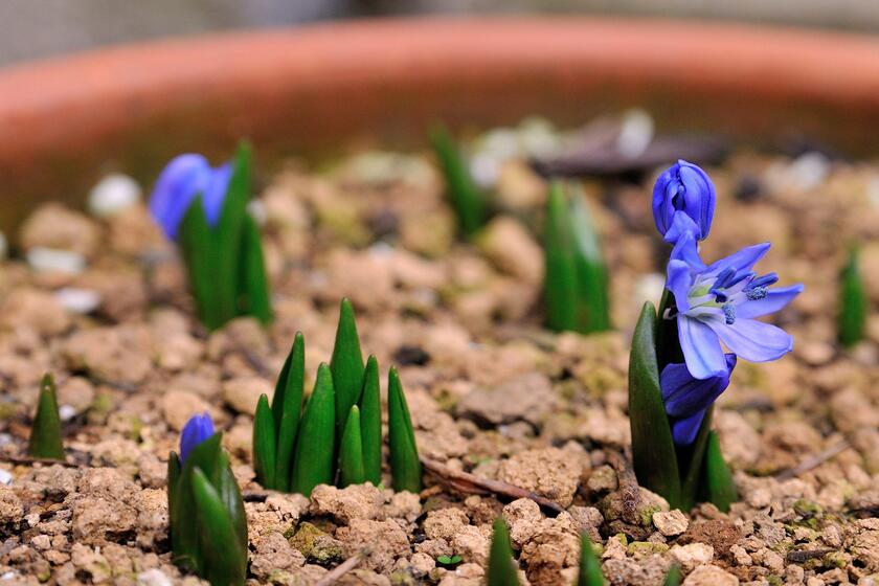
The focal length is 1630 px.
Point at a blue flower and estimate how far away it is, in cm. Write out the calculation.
Position in the image: (725, 308)
Edges: (678, 241), (763, 361)
Span in the image = sqrt((763 - 678)^2 + (361 - 241)^2) = 147 px
True span ≈ 3.1 cm
Distance = focal length * true span / span in the image = 1630 * 3.1 / 147 = 34.4 cm
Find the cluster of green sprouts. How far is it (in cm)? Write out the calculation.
Position in the image: (333, 423)
Edges: (253, 456), (402, 393)
Span in the image = sqrt((402 - 253)^2 + (456 - 393)^2) = 162 px
True span ≈ 3.5 cm
Distance = focal length * true span / span in the image = 1630 * 3.5 / 162 = 35.2 cm
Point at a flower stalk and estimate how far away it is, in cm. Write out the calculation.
Position in the image: (695, 346)
Edges: (679, 506), (707, 177)
Span in the image = sqrt((707 - 679)^2 + (506 - 177)^2) = 330 px
True span ≈ 6.9 cm
Distance = focal length * true span / span in the image = 1630 * 6.9 / 330 = 34.1 cm
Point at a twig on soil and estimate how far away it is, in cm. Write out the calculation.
Position in the image: (485, 485)
Edges: (422, 465), (564, 509)
Span in the image = sqrt((564 - 422)^2 + (509 - 465)^2) = 149 px
True span ≈ 3.4 cm
Distance = focal length * true span / span in the image = 1630 * 3.4 / 149 = 37.2 cm
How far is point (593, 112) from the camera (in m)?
0.579
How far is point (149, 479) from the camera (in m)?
0.367
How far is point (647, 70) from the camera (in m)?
0.569
